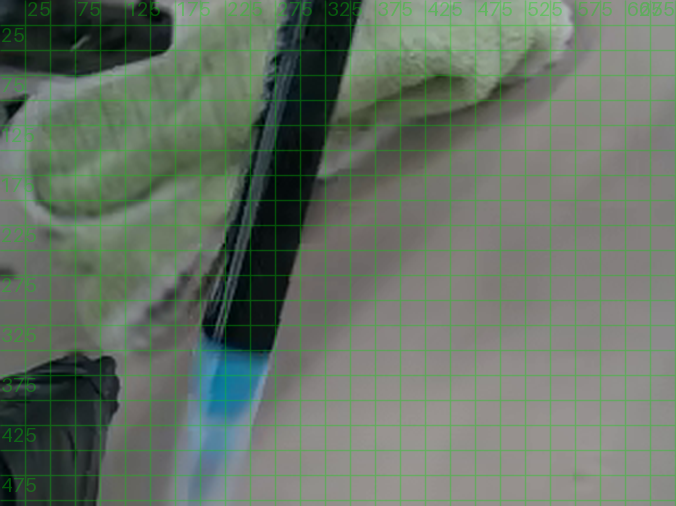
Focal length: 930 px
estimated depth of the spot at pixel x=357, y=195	32.9 centimetres.
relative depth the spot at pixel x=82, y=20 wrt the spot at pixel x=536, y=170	-13.4 centimetres.
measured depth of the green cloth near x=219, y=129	32.0 centimetres.
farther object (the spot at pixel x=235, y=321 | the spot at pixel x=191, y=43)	The spot at pixel x=191, y=43.
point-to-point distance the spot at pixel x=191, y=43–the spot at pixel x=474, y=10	10.3 centimetres.
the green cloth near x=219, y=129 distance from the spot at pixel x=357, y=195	5.3 centimetres.
